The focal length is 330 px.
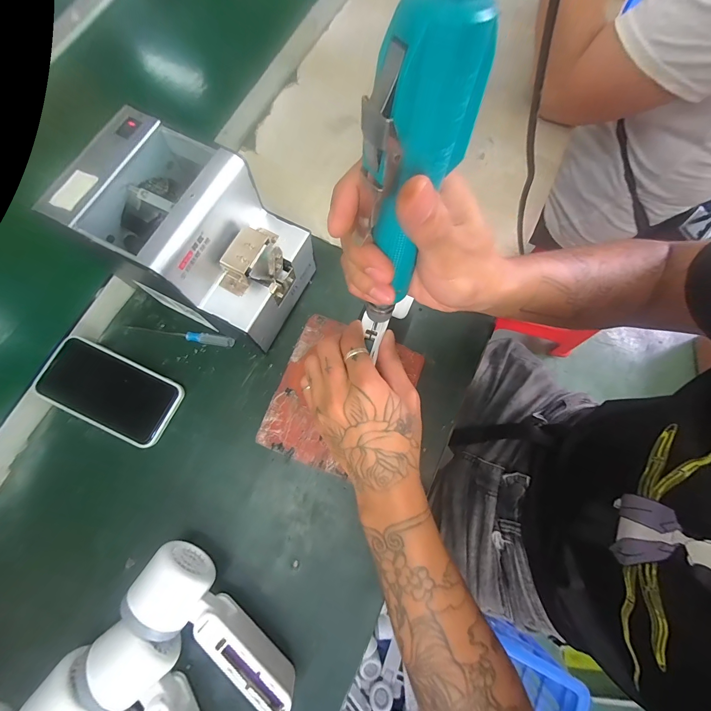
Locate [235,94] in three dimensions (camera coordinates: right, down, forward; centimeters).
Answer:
(-64.7, -141.0, 179.3)

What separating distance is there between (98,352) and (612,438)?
0.569 meters

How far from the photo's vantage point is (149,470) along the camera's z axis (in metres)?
0.339

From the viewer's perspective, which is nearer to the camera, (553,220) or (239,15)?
(553,220)

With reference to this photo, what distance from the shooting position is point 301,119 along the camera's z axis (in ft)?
1.583

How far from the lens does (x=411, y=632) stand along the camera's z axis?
0.245 metres

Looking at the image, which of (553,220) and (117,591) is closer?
(117,591)

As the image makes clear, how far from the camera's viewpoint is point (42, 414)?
1.166ft

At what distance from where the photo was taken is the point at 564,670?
596 millimetres

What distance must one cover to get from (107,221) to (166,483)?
252 millimetres

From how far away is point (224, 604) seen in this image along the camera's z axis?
0.303 metres

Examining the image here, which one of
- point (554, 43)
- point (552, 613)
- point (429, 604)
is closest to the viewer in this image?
point (429, 604)

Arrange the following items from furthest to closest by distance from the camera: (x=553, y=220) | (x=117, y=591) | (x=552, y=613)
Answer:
(x=553, y=220)
(x=552, y=613)
(x=117, y=591)

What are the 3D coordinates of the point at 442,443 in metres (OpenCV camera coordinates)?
(0.095, 0.096, 0.361)

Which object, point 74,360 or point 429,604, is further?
point 74,360

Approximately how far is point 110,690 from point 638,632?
383 millimetres

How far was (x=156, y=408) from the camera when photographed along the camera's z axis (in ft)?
1.174

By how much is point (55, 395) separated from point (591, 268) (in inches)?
21.47

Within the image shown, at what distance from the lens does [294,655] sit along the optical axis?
0.314 meters

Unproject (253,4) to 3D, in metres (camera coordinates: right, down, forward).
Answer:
(-0.403, -1.383, 1.306)

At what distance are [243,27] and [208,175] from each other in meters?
1.744

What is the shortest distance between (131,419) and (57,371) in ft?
0.311

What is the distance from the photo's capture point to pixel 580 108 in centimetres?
42.6
